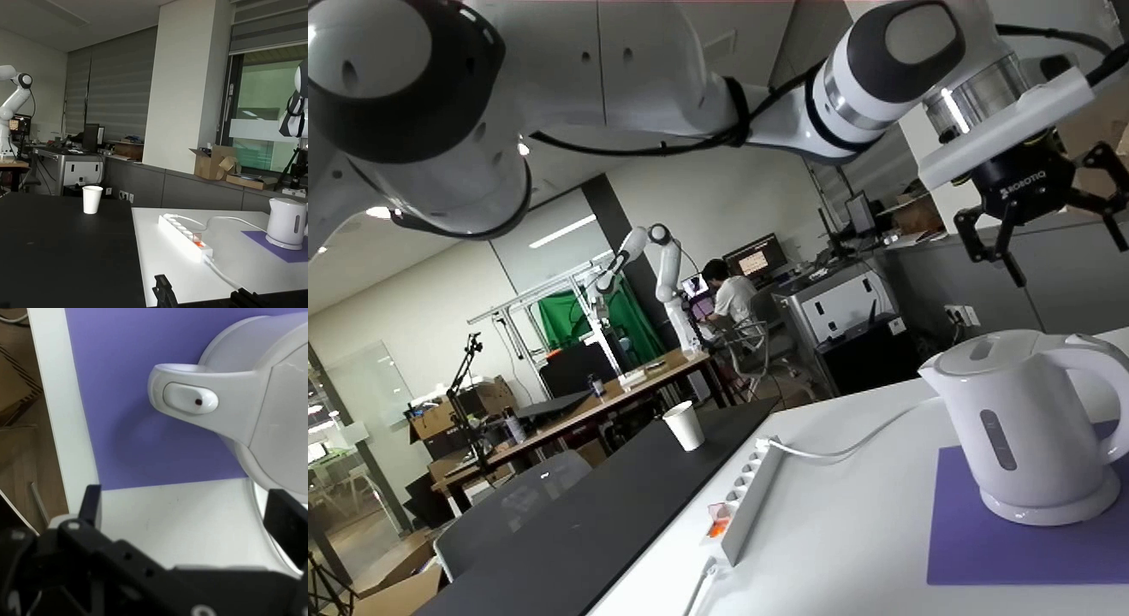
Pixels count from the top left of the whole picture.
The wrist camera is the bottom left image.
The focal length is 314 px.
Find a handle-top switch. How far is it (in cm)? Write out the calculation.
Pixel: (186, 397)
Opposite edges: (162, 394), (217, 404)
Size in the image = √((217 − 162)² + (404 − 394)²) = 56 px
Physical size ≈ 3.8 cm
Depth = focal length × physical size ÷ size in the image = 314 × 3.8 ÷ 56 = 21.3 cm
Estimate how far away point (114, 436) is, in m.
0.398
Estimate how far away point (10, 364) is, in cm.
86.7
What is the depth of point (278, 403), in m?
0.191
